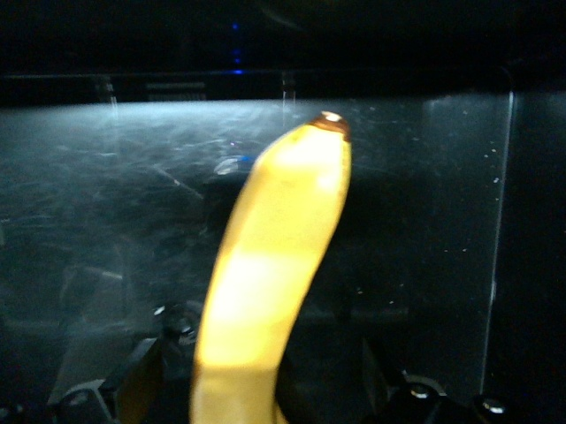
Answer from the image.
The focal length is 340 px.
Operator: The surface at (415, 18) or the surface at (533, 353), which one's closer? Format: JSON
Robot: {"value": "surface at (415, 18)"}
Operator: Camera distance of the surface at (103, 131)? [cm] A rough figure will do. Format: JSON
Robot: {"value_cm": 13}
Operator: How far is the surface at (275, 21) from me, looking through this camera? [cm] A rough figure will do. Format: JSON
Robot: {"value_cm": 13}
